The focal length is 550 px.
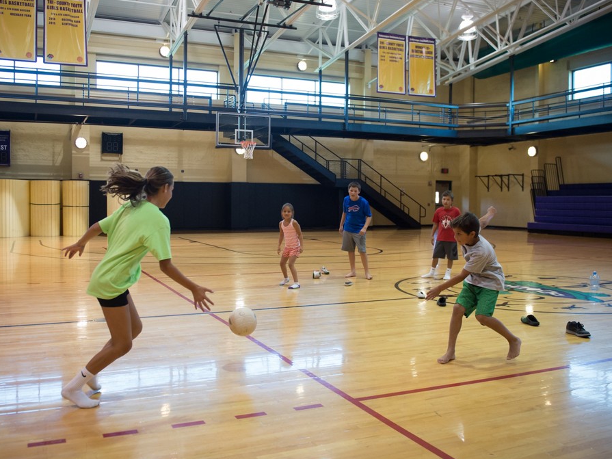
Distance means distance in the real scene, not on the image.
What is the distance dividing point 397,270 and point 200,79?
1476 centimetres

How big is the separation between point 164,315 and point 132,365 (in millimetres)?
1999

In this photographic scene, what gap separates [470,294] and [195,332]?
9.11ft

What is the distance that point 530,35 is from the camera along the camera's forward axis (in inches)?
775

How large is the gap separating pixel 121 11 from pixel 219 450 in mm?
20937

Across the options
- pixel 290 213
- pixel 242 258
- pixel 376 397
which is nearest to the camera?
pixel 376 397

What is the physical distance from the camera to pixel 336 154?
984 inches

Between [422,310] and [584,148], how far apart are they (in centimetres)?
1878

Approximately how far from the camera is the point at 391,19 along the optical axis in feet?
56.2

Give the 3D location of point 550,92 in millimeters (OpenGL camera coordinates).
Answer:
(10152, 5727, -23285)

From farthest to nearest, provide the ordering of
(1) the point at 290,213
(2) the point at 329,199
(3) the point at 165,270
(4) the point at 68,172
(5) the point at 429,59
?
(2) the point at 329,199, (4) the point at 68,172, (5) the point at 429,59, (1) the point at 290,213, (3) the point at 165,270

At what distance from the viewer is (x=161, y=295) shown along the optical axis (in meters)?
7.86

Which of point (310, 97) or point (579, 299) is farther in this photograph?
point (310, 97)

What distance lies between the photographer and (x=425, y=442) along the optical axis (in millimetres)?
3187

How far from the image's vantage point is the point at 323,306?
7.23 meters

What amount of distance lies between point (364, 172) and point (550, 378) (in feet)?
70.6

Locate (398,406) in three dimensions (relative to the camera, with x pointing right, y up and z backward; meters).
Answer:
(0.62, -1.19, -3.75)

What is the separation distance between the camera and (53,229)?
18533mm

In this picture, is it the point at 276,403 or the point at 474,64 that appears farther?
the point at 474,64

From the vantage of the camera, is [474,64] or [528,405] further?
[474,64]

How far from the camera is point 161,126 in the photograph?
19878 mm

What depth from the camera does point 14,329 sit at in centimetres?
568

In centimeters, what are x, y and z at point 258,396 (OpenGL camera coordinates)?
(-34, -118, -390)
